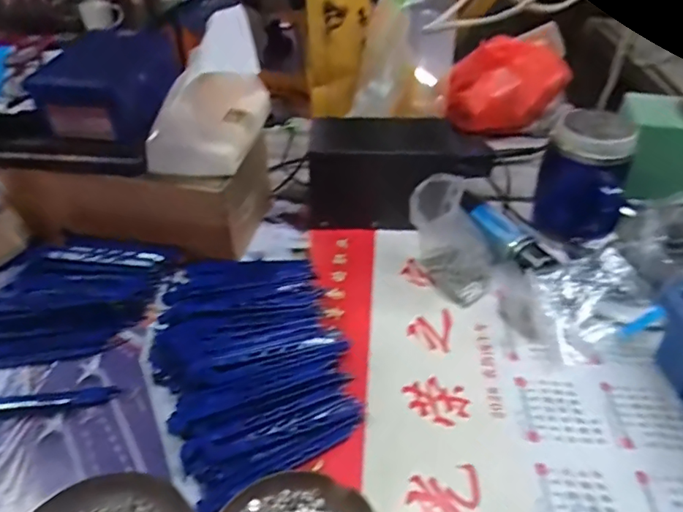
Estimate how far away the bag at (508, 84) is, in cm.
78.8
